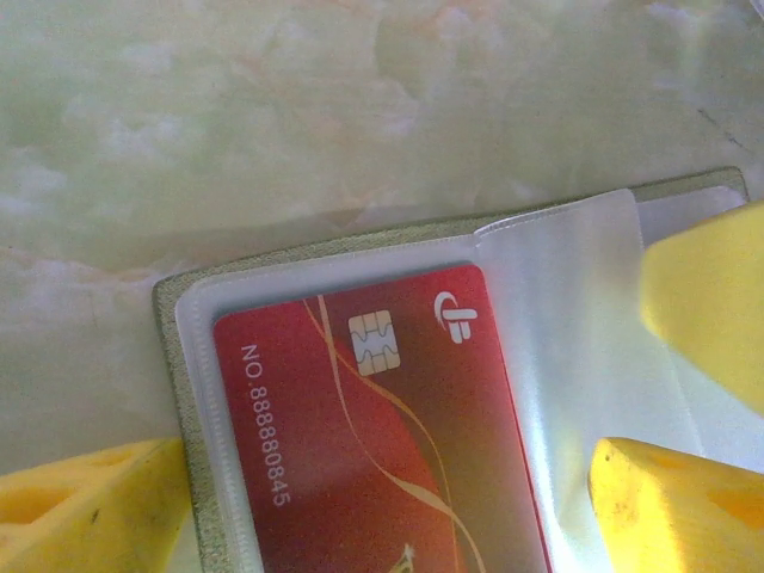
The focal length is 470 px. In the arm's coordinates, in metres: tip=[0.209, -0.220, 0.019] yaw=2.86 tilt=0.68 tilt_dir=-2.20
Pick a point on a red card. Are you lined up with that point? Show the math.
Red card: at (370, 442)
Spot straight below the gripper: (387, 432)
Error right in the picture ≈ -0.005 m
Error up in the picture ≈ 0.000 m
Picture right, in the arm's axes = (cos(yaw), sin(yaw)) = (cos(2.86), sin(2.86)) = (-0.961, 0.278)
Picture up, in the arm's axes = (-sin(yaw), cos(yaw)) = (-0.278, -0.961)
Move = error right · picture right + error up · picture up = -0.005 · (-0.961, 0.278) + 0.000 · (-0.278, -0.961) = (0.005, -0.001) m
New position = tip + move = (0.209, -0.220) + (0.005, -0.001) = (0.214, -0.221) m
Distance to move = √(0.005² + (-0.001)²) = 0.005 m
Lined up (within 0.02 m)? 0.005 < 0.02, so yes
